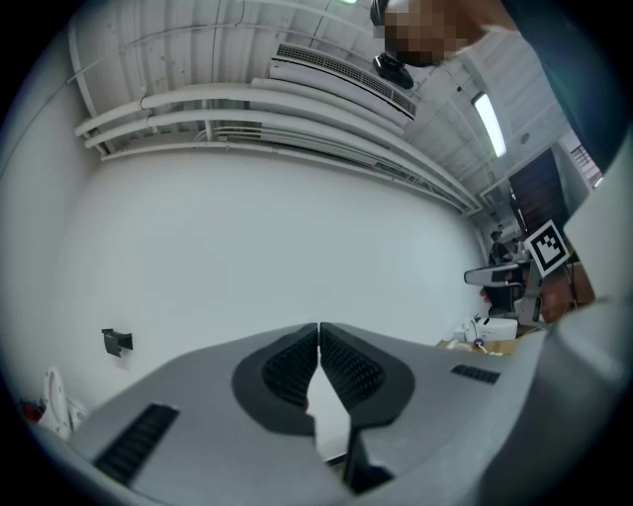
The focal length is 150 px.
<question>I'd like to know the distance between point (369, 235) and point (388, 265).
A) 0.091 m B) 0.162 m C) 0.287 m</question>
<answer>C)</answer>
<question>Work out whether point (372, 311) or point (388, 265) is the more distant one.
A) point (372, 311) B) point (388, 265)</question>
<answer>B)</answer>
<question>Where along the depth axis is point (358, 201), counting from the camera?
A) 1.269 m B) 0.592 m</question>
<answer>A)</answer>
<question>Depth estimate for point (210, 280), please.
A) 0.676 m B) 1.129 m C) 1.887 m D) 3.153 m</question>
<answer>A)</answer>
<question>Depth of point (420, 225) from the viewer?
A) 1.029 m B) 1.554 m</question>
<answer>B)</answer>
